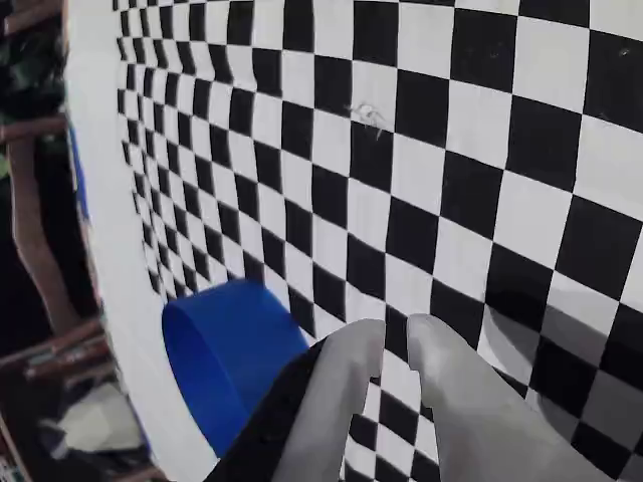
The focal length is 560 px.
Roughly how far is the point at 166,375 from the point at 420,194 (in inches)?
15.28

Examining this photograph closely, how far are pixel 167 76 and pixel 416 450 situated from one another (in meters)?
0.231

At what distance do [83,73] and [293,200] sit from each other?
343 millimetres

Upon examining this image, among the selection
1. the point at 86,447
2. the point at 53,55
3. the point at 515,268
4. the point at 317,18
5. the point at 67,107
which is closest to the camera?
the point at 515,268

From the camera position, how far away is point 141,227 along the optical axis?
38.9 centimetres

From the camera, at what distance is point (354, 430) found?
232mm

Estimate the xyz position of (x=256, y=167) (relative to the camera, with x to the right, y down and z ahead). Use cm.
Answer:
(-4.4, -3.0, 22.9)

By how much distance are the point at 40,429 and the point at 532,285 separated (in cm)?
138.1

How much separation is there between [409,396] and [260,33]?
0.490 feet

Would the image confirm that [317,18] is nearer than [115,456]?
Yes

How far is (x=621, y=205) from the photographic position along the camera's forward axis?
113 millimetres

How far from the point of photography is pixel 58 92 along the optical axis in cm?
84.3

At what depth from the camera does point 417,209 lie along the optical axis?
164 millimetres

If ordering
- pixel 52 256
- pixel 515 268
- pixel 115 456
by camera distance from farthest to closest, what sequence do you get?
pixel 115 456 → pixel 52 256 → pixel 515 268

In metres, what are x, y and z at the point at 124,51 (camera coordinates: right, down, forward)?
(-0.166, -0.130, 0.332)

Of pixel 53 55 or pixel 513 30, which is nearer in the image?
pixel 513 30

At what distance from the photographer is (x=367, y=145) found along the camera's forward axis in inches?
6.82

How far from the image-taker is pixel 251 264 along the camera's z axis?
0.260 m

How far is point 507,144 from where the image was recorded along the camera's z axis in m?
0.133

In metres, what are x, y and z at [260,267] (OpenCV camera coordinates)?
(-0.047, 0.014, 0.254)

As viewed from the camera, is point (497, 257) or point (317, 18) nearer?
point (497, 257)

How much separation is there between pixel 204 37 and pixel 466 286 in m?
0.167

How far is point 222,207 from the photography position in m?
0.265
